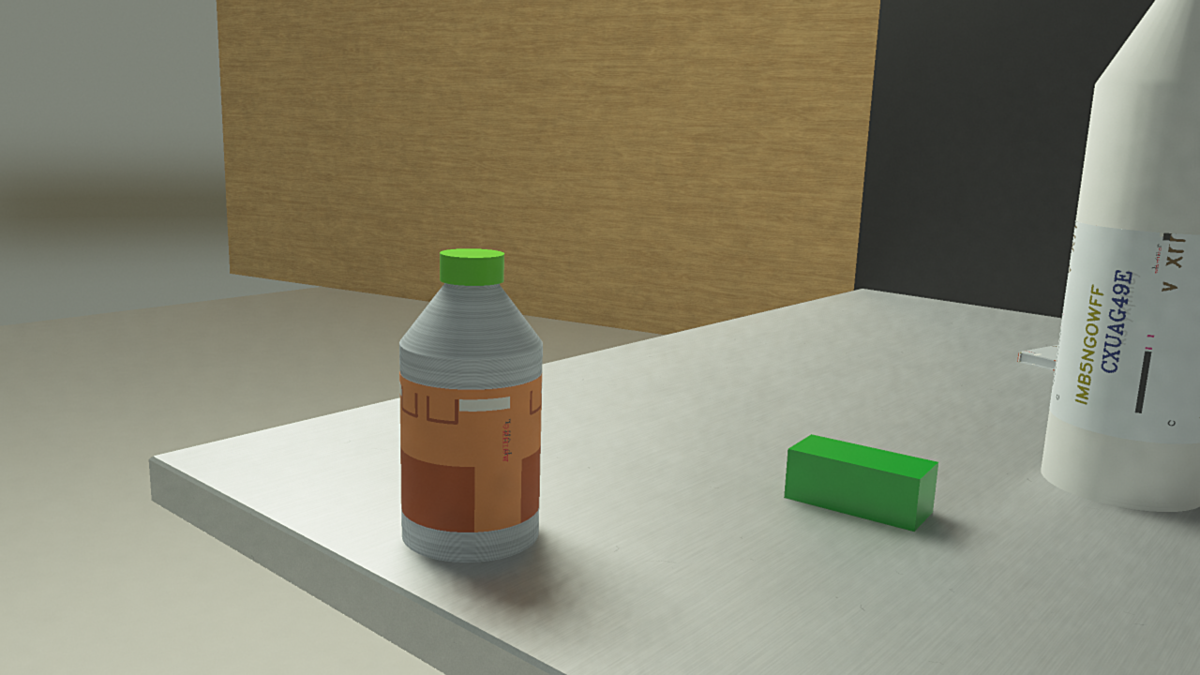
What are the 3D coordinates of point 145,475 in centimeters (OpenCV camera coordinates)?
(-123.9, 37.7, 266.4)

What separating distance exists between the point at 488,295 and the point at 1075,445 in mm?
355

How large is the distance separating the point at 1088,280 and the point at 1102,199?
0.05 m

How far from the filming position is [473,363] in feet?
1.43

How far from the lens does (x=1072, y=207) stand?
1.08 metres

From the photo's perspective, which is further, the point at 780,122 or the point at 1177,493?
the point at 780,122

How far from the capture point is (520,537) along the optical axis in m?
0.47

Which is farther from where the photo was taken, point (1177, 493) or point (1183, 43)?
point (1177, 493)

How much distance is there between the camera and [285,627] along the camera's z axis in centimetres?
191.2

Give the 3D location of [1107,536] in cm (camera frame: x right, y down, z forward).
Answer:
(26.5, 10.4, 51.0)

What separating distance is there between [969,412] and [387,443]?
42.4 cm

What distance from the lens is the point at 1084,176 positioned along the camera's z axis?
0.56 metres

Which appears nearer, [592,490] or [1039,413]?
[592,490]

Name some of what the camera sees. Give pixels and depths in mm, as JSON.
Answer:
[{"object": "bottle", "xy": [471, 417], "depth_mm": 440}]

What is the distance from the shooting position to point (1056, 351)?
89.6cm

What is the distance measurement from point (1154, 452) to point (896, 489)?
0.510ft

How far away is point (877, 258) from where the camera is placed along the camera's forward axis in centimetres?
124.3

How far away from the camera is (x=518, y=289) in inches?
195.33
